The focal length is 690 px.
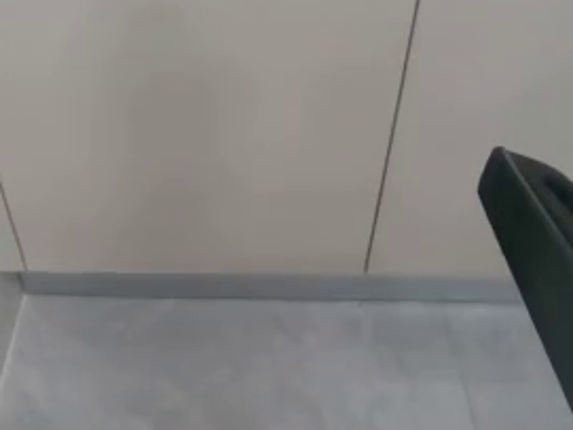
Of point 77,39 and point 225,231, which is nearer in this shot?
point 77,39

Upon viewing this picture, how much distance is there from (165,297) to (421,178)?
361 millimetres

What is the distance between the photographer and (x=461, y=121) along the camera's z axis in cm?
65.4

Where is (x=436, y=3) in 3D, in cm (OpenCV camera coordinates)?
(11.6, -16.8, 56.8)

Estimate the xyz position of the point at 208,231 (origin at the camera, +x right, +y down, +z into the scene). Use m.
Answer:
(-0.084, 0.017, 0.721)

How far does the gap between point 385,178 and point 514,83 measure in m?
0.142

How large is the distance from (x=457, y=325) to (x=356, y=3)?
481mm

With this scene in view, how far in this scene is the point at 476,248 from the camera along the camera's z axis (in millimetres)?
778

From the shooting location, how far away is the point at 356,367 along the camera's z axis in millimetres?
847

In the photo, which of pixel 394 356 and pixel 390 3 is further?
pixel 394 356

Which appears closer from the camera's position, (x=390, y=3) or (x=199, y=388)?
(x=390, y=3)

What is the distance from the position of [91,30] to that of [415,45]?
26.7 cm

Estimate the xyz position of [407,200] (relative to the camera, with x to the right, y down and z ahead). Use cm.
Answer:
(11.6, -1.5, 71.8)

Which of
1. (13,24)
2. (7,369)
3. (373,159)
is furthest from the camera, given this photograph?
(7,369)

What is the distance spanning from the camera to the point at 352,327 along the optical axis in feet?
2.886

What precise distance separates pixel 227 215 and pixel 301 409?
0.254 meters

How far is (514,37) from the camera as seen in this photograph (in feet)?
1.965

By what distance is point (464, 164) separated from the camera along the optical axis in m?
0.691

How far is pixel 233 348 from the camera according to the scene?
2.777ft

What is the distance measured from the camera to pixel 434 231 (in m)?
0.754

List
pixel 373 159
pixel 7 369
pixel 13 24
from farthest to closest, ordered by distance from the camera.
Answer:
pixel 7 369 → pixel 373 159 → pixel 13 24

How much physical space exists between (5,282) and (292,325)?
35.4 centimetres

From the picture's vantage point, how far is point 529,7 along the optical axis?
58.0 cm
